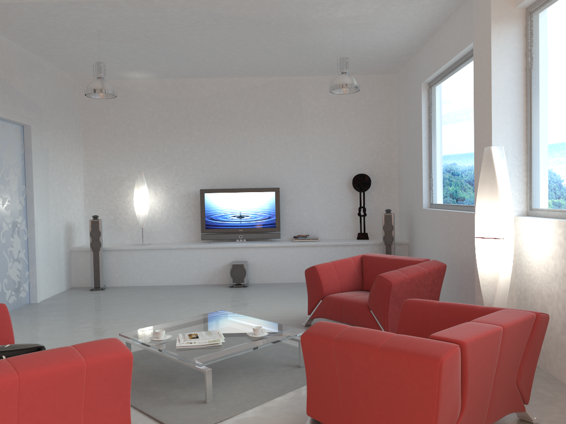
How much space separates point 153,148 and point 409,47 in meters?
4.52

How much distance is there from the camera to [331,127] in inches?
337

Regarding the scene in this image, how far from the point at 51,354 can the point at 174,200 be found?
639 centimetres

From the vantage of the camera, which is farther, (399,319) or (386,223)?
(386,223)

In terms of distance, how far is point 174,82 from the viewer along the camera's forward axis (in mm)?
8523

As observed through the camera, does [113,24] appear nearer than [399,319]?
No

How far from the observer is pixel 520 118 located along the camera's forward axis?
428cm

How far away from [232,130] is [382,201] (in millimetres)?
2899

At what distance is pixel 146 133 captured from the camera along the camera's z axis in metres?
8.55

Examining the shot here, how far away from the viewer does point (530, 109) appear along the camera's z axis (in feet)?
13.9

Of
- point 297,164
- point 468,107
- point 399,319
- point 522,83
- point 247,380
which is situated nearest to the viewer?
point 399,319

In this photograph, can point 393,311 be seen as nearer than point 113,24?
Yes

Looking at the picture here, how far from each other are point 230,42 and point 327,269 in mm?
3402

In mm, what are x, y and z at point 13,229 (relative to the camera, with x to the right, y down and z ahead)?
(-3553, 230, 6463)

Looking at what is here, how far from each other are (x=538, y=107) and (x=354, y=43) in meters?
3.21

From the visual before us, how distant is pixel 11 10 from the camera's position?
5334 mm

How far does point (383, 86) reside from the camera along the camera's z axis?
8.54 m

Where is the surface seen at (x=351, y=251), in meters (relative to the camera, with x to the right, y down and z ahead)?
(1.13, 0.65, 8.02)

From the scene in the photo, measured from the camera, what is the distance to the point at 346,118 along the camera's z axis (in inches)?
337

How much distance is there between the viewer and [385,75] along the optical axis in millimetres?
8530

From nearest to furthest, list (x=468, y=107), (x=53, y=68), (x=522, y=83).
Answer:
(x=522, y=83), (x=468, y=107), (x=53, y=68)

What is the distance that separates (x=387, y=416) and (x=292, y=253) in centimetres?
564

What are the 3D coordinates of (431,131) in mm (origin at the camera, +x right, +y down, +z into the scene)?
(2127, -1149, 7000)
